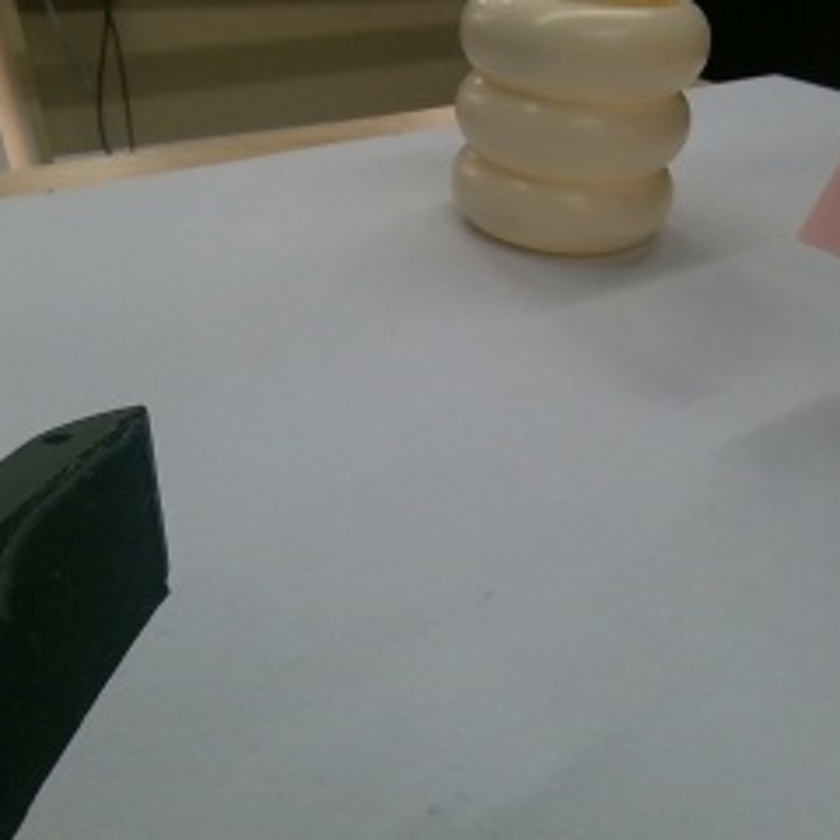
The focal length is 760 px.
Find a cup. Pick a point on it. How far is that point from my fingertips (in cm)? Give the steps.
Where the fingertips would meet: pixel (523, 434), depth ≈ 11.2 cm
Cup: pixel (572, 120), depth ≈ 30.0 cm
Forward = object depth - fingertip depth = 30.0 - 11.2 = 18.8 cm
Right of the fingertips ≈ 3.6 cm
Down from the fingertips ≈ -12.1 cm
Total distance = √(forward² + right² + down²) = √(18.8² + 3.6² + (-12.1)²) = 22.6 cm
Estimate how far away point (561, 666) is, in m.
0.17
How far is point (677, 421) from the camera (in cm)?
24.3
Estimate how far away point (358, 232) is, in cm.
34.5
